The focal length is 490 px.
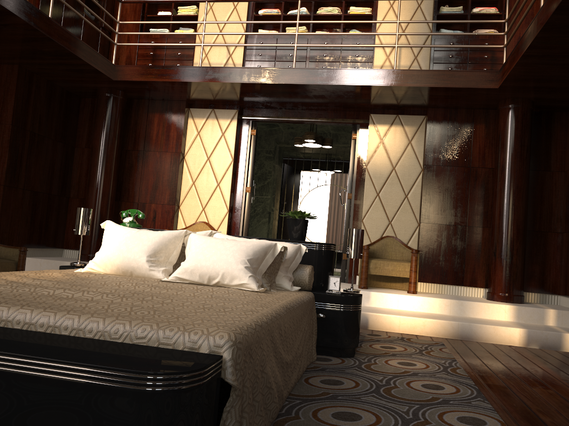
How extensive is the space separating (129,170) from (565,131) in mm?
4693

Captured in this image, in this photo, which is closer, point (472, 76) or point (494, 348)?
point (494, 348)

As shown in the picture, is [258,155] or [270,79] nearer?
[270,79]

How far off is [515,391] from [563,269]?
9.19 feet

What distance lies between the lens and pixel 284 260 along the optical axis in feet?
9.32

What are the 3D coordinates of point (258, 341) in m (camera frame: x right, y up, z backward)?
(-0.08, -0.38, -1.47)

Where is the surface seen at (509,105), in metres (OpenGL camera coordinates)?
(2.14, 1.03, -4.68)

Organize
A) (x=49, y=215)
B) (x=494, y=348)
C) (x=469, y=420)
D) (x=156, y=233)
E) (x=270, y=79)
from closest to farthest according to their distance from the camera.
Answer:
(x=469, y=420), (x=156, y=233), (x=494, y=348), (x=270, y=79), (x=49, y=215)

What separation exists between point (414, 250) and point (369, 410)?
294 centimetres

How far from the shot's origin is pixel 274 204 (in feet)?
23.9

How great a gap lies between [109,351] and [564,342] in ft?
12.1

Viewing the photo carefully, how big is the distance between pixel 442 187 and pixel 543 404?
3.10m

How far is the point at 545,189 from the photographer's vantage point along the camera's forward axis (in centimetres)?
490

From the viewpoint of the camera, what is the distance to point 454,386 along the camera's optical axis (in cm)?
239

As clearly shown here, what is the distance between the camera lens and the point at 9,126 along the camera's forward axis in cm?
487

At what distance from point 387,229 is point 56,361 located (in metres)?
4.48

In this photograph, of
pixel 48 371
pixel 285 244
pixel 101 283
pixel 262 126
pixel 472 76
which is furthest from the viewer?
pixel 262 126

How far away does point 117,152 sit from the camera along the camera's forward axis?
553cm

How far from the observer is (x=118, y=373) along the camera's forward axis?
1.03 meters

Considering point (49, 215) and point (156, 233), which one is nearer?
point (156, 233)

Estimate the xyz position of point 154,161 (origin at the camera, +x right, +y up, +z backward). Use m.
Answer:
(-1.50, 0.59, -5.69)

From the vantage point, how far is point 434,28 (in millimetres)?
5452

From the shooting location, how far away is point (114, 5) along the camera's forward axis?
6494 millimetres
